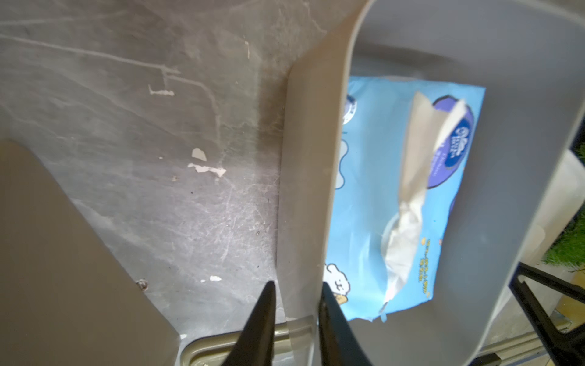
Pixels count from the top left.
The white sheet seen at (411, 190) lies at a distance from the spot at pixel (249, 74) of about 0.11 metres.
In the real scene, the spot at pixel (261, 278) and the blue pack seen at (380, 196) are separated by 0.13 metres, point to point.
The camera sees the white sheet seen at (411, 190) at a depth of 0.10 metres.
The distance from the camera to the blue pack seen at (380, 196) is 0.10 metres.
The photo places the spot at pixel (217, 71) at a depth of 0.12 metres.
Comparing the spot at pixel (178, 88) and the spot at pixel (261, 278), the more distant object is the spot at pixel (261, 278).
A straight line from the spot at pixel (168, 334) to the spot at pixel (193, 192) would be 0.11 metres long.
